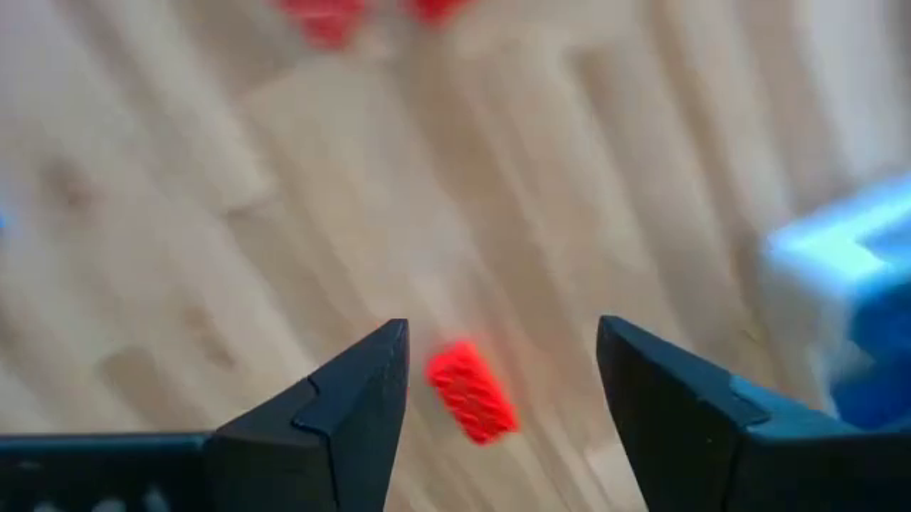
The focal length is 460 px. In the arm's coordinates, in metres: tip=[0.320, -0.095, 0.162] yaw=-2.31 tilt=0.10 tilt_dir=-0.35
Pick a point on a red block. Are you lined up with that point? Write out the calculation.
Red block: at (473, 391)
Where the gripper would land: (493, 214)
Error right in the image ≈ -0.010 m
Error up in the image ≈ -0.111 m
Image right, in the arm's axes = (cos(yaw), sin(yaw)) = (cos(-2.31), sin(-2.31)) = (-0.674, -0.739)
Image up, in the arm's axes = (-sin(yaw), cos(yaw)) = (0.739, -0.674)
Move = error right × image right + error up × image up = -0.010 × (-0.674, -0.739) + (-0.111) × (0.739, -0.674) = (-0.075, 0.082) m
New position = tip + move = (0.320, -0.095) + (-0.075, 0.082) = (0.245, -0.013) m
Length of the move = √((-0.075)² + 0.082²) = 0.111 m
Lined up (within 0.02 m)? 0.111 ≥ 0.02, so no
